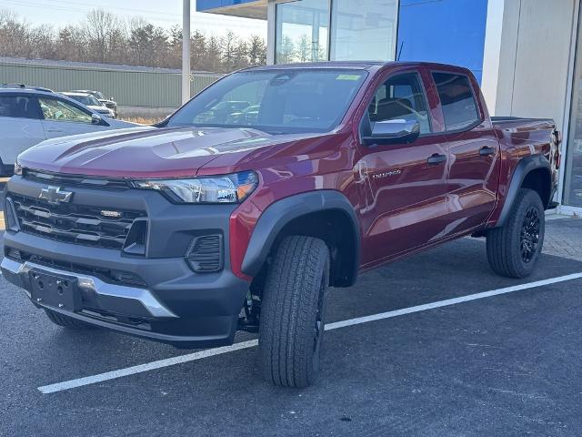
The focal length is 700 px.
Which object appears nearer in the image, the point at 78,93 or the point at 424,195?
the point at 424,195

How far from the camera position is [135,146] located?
143 inches

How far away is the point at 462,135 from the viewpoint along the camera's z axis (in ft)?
17.0

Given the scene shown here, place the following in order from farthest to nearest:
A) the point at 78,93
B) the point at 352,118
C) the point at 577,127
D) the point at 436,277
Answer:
the point at 78,93 → the point at 577,127 → the point at 436,277 → the point at 352,118

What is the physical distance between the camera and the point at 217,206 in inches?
128

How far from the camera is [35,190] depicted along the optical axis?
143 inches

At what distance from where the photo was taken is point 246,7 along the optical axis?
16.5m

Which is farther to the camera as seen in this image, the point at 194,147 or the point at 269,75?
the point at 269,75

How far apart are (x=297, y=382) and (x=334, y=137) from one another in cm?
136

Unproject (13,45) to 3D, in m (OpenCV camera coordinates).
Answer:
(-25.39, -15.75, 63.88)

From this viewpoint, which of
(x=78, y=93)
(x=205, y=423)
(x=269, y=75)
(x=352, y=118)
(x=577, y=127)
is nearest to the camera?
(x=205, y=423)

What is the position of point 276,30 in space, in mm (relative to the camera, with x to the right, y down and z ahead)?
(-301, -4013, 14938)

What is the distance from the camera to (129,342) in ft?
14.8

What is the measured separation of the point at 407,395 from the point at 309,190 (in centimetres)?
123

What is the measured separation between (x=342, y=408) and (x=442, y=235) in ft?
6.26

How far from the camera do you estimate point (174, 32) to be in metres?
70.1

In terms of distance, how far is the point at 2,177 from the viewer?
41.5 ft

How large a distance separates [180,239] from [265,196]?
0.47 metres

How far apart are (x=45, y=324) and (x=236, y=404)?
1.86 meters

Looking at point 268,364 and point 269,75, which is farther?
point 269,75

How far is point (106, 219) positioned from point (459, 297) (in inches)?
132

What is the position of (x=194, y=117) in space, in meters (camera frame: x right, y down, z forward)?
(-0.68, -0.70, 4.89)

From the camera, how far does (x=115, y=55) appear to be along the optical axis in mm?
67688
